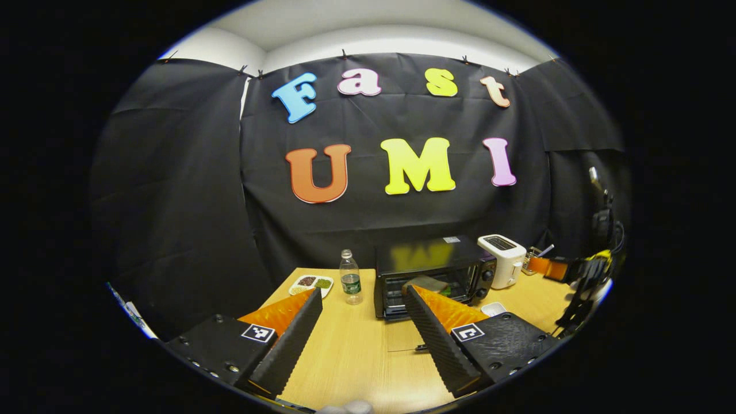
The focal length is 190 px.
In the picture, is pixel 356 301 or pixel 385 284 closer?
pixel 385 284

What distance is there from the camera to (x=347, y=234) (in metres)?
0.806

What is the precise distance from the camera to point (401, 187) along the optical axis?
79.0 centimetres

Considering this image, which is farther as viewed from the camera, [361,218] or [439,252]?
[361,218]

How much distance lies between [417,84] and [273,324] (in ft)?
3.487

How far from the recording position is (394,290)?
50.8 centimetres

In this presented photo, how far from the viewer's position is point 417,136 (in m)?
0.757

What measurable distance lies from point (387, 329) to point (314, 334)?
0.200 meters

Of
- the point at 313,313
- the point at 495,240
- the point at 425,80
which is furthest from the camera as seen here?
the point at 425,80

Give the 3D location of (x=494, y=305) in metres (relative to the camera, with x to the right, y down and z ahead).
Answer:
(0.369, 0.310, 0.360)

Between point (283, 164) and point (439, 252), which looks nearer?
point (439, 252)

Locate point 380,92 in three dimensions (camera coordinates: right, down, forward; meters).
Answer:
(0.069, -0.651, 0.713)

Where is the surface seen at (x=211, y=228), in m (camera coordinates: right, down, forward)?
(-0.650, 0.085, 0.565)

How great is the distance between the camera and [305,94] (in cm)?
70.2

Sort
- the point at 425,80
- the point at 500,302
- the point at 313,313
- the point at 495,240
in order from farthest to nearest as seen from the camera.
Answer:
the point at 425,80
the point at 495,240
the point at 500,302
the point at 313,313

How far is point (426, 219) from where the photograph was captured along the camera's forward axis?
2.592 feet

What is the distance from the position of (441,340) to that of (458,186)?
0.840 meters

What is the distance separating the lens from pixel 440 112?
2.396 feet

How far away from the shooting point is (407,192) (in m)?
0.794

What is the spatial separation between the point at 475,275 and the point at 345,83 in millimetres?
1040

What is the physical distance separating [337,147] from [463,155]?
0.595 metres

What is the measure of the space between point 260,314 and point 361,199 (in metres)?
0.722

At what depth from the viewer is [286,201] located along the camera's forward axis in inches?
30.81
